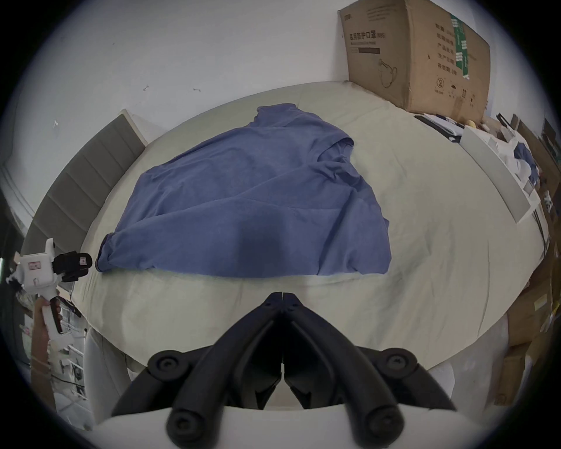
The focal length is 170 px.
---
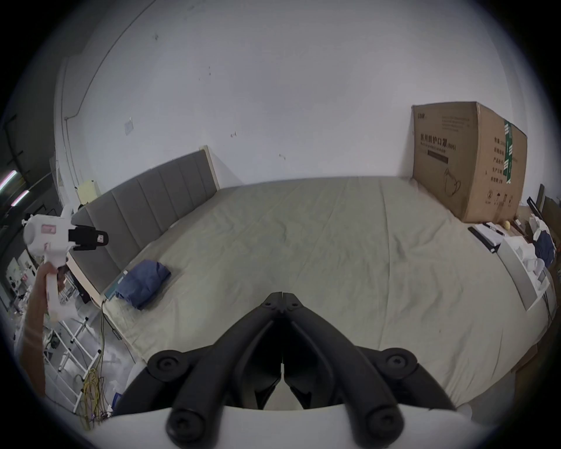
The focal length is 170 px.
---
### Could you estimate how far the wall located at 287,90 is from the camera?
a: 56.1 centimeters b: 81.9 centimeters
b

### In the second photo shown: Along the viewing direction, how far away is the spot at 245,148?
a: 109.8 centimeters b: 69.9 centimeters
a

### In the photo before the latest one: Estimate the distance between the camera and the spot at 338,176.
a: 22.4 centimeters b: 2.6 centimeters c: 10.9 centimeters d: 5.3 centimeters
a

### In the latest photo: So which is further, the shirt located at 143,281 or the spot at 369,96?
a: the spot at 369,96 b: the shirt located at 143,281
a

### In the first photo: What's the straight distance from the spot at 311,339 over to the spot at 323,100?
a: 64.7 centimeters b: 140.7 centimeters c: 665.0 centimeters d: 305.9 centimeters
a

